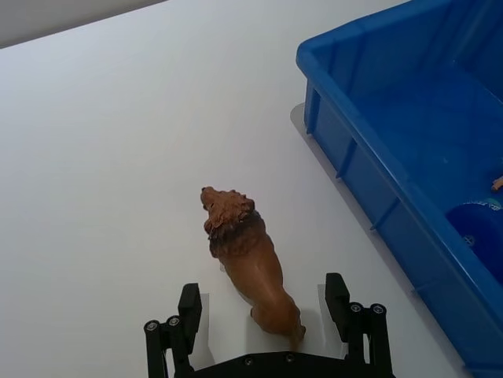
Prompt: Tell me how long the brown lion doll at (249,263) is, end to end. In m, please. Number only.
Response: 0.074

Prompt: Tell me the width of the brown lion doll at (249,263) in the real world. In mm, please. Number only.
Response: 26

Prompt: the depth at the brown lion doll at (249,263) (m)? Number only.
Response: 0.150

